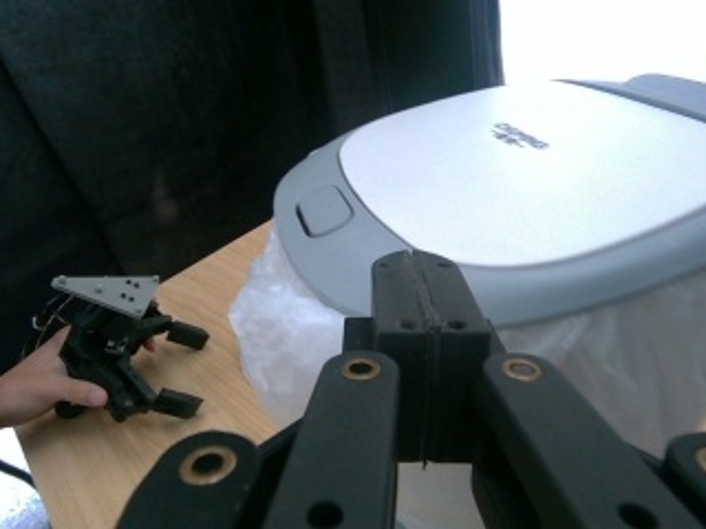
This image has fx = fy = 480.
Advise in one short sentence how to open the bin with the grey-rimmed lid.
Press down gently on the rounded square latch at the front of the lid's rim and let the lid come up.
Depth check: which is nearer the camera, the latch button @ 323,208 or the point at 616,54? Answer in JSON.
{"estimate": "latch button @ 323,208"}
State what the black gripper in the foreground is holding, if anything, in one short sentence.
The gripper's jaws are closed and it doesn't appear to be holding anything.
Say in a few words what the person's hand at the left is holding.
A black mechanical gripper with a metal plate
